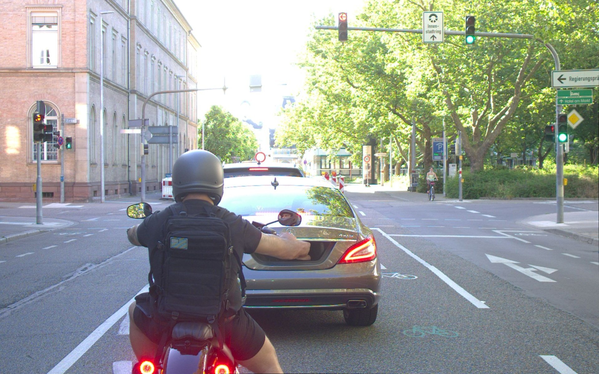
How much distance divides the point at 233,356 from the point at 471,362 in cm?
388

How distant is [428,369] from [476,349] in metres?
1.10

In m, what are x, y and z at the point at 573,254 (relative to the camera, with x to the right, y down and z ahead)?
(5.21, 1.33, 20.14)

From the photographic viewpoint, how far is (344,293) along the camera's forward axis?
9114mm

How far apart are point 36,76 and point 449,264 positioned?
34.8m

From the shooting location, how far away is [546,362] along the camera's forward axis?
8614mm

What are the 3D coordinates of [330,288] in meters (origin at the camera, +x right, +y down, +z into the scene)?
(0.28, 0.89, 9.09)

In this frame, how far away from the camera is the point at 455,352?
9.03m

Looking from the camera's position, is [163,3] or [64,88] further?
[163,3]

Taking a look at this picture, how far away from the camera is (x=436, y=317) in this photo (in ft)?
36.3

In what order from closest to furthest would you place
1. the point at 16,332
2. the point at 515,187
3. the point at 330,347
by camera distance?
1. the point at 330,347
2. the point at 16,332
3. the point at 515,187

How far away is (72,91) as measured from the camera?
159ft

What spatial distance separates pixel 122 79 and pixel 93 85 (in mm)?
7043

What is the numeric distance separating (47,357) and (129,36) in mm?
50376

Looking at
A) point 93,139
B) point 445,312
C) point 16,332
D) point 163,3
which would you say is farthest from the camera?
point 163,3

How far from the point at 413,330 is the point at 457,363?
1.71m

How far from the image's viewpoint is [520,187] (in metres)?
53.2

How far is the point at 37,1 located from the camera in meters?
48.3

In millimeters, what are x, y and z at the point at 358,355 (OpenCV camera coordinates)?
(505, 1407, 8794)

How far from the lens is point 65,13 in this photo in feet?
159

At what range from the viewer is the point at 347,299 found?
9.16m

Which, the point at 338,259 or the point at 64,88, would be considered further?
the point at 64,88

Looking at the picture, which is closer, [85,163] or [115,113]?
[85,163]
